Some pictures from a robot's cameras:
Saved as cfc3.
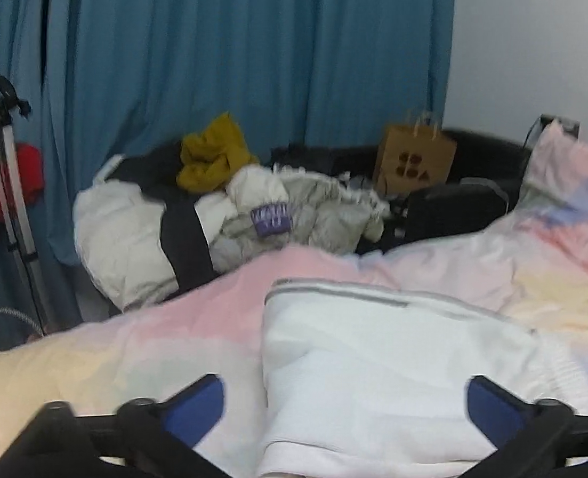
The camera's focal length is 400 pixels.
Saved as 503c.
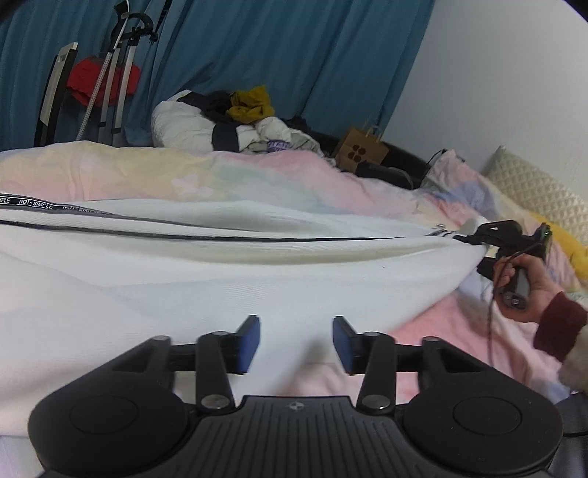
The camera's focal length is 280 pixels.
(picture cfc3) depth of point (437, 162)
1.58 m

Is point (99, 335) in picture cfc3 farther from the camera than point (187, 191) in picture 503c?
yes

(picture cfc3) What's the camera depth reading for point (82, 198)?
1.13 m

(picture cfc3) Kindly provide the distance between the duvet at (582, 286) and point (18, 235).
1.61 m

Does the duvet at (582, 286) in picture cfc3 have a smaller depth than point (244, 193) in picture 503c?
no

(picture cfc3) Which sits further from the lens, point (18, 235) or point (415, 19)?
point (415, 19)

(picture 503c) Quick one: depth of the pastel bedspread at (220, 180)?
0.47 m

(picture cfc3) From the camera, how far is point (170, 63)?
1.33 m

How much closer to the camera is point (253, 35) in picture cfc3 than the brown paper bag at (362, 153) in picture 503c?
0.30 m

